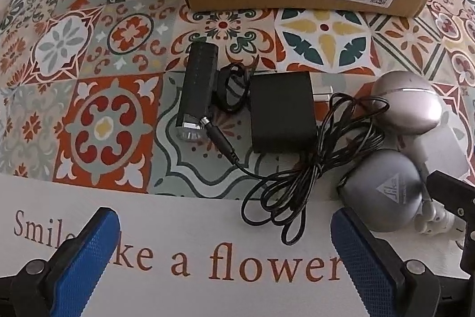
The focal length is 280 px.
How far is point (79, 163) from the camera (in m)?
0.205
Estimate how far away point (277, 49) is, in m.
0.220
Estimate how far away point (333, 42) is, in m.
0.217
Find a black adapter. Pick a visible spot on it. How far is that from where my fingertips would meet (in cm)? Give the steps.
Where the fingertips would meet: at (224, 206), depth ≈ 13.1 cm
Black adapter: at (284, 126), depth ≈ 16.7 cm
Forward = object depth - fingertip depth = 16.7 - 13.1 = 3.6 cm
Right of the fingertips ≈ 3.7 cm
Down from the fingertips ≈ -4.0 cm
Distance = √(forward² + right² + down²) = √(3.6² + 3.7² + (-4.0)²) = 6.5 cm
